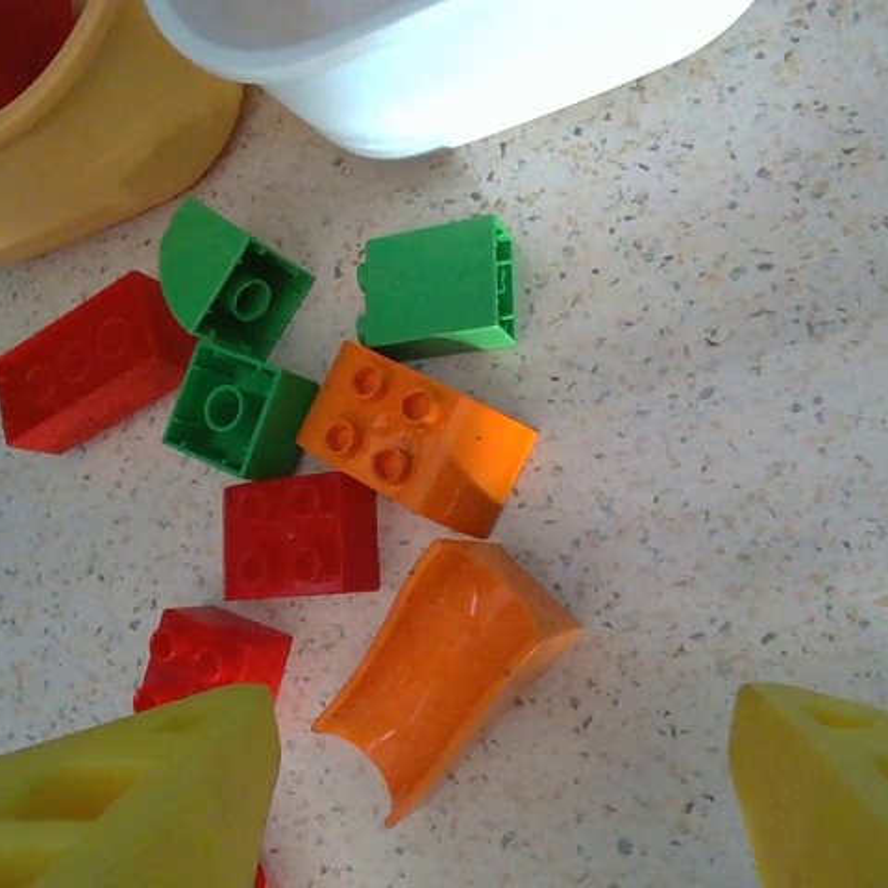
> If the aim is to nudge the curved orange brick @ <452, 657> so it ends up nearer the red brick @ <211, 657>, should the gripper contact the curved orange brick @ <452, 657> on its right or left side from the camera's perspective?
1. left
2. right
2.
> A crop window is centered on the curved orange brick @ <452, 657>. To re-center it on the red brick @ <211, 657>, which way should it slide, right or left?
1. left
2. right
1.
